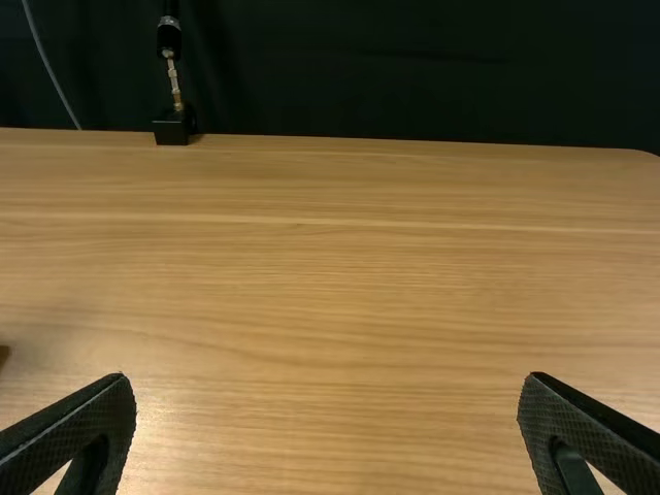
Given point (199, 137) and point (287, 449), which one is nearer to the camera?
point (287, 449)

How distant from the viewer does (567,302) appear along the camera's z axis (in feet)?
1.066

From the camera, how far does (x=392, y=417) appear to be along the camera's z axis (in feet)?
0.796

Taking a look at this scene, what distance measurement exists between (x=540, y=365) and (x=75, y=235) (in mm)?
420

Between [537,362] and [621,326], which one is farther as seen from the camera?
[621,326]

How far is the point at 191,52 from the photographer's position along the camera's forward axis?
616 mm

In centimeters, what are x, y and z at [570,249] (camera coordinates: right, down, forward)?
(24.0, 0.0, 38.6)

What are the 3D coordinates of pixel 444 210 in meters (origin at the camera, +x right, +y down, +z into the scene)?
(0.133, -0.042, 0.437)

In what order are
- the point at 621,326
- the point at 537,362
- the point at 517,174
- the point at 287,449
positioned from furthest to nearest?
the point at 517,174, the point at 621,326, the point at 537,362, the point at 287,449

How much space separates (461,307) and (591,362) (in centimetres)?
9.4

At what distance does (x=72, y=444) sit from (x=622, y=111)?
787mm

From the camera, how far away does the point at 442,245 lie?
385mm

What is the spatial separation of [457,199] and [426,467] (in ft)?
1.029

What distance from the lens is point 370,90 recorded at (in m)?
0.629

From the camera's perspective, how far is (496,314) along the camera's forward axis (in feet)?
1.028

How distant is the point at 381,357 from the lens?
0.915 feet

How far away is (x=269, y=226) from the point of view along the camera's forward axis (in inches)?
15.99

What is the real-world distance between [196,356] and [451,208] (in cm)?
30.6

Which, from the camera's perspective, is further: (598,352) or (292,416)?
(598,352)

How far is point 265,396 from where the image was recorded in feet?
0.828

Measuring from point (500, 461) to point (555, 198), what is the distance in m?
0.348

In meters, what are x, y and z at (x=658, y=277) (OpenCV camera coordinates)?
(0.299, 0.025, 0.353)

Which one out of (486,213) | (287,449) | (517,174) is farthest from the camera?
(517,174)
